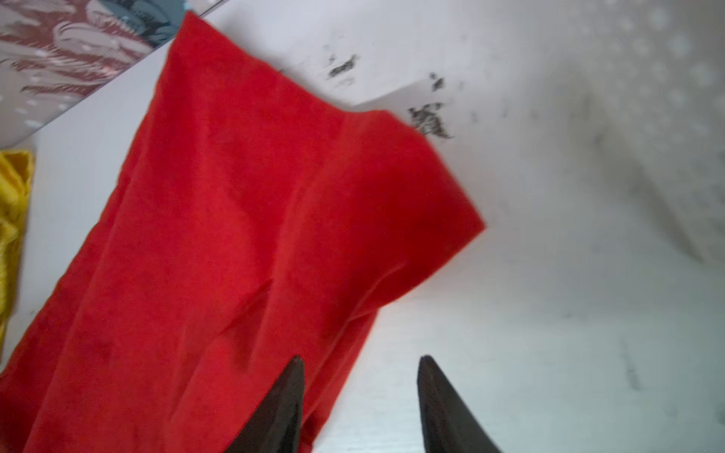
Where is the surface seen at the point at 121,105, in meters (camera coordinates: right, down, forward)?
(-0.298, -0.136, 0.316)

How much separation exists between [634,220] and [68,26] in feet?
1.90

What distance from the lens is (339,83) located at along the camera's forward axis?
0.682 feet

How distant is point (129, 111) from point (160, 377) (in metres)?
0.29

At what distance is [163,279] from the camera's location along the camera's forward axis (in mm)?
217

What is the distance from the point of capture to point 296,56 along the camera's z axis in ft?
0.75

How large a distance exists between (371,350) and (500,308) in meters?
0.08

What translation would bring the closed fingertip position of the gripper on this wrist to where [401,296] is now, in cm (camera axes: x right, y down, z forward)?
(2.5, -0.8, 6.0)

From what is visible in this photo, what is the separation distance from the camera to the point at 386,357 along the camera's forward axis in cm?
16.2

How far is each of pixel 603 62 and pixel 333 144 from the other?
0.17 meters

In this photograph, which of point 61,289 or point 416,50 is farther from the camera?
point 61,289

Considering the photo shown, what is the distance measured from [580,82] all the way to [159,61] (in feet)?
1.35

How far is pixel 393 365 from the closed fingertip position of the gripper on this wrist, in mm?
77

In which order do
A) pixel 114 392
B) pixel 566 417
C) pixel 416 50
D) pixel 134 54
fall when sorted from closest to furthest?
1. pixel 566 417
2. pixel 416 50
3. pixel 114 392
4. pixel 134 54

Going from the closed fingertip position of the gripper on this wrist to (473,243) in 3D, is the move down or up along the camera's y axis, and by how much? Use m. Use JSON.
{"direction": "up", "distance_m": 0.039}

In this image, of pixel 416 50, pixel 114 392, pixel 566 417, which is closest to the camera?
pixel 566 417

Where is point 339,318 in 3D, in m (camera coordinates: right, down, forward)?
(-0.013, 0.052, 0.148)

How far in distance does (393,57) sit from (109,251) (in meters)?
0.29

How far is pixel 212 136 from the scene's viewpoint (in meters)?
0.22

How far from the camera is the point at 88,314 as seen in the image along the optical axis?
0.727 feet

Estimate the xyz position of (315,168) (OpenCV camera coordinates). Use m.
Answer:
(-0.034, -0.038, 0.190)

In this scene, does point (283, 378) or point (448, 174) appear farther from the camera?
point (448, 174)

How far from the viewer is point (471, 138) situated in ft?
0.54

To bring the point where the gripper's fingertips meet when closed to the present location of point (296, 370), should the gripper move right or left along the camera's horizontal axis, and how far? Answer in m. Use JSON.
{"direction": "left", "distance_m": 0.021}

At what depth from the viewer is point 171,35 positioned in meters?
0.34

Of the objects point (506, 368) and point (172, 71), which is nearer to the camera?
point (506, 368)

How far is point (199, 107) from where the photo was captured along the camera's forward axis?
0.748ft
